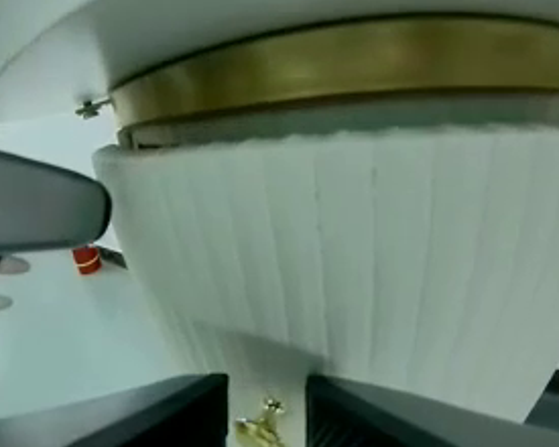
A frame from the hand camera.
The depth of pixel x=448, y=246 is 3.4 in.
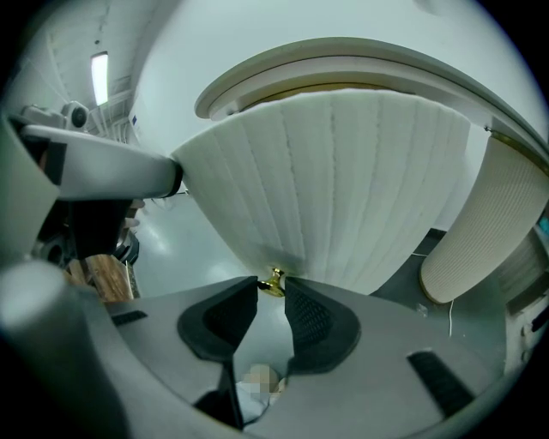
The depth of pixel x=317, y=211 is 3.2 in.
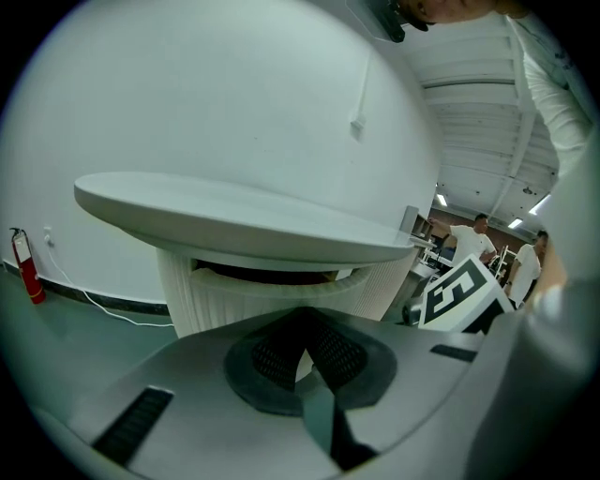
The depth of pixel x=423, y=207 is 61.6 in.
